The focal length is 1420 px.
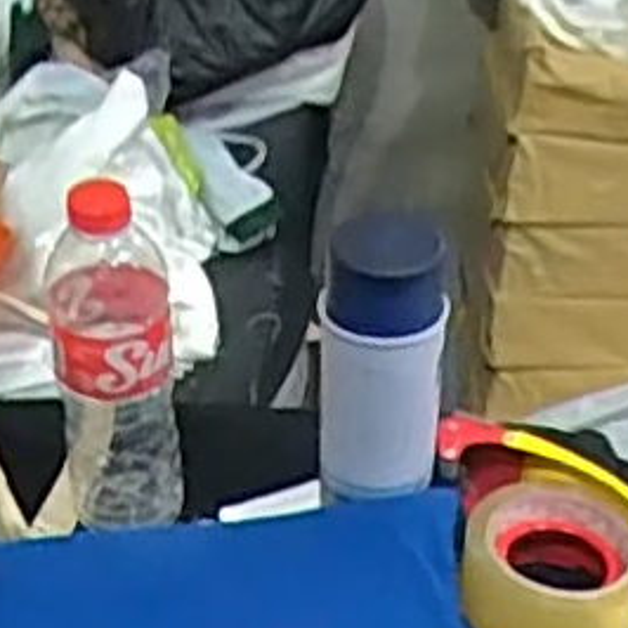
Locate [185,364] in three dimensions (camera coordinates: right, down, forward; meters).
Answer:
(-0.093, 0.037, 1.029)

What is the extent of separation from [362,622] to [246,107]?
0.796 metres

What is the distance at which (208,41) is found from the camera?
1351 millimetres

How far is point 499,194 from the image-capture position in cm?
137.1

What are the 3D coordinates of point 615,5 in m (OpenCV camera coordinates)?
(0.295, -0.300, 1.444)

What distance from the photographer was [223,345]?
3.402 feet

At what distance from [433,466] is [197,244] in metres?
0.403

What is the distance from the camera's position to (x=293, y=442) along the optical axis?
2.980 feet

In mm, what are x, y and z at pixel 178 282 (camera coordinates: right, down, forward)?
(-99, -23, 1038)

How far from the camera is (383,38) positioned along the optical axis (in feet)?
5.088

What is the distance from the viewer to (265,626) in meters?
0.702

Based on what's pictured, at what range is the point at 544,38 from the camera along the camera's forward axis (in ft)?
4.395

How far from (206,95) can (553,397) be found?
1.530ft

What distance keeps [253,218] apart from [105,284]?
0.424m

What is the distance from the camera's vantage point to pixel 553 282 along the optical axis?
4.613ft

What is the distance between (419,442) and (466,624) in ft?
0.339

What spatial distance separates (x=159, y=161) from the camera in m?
1.136
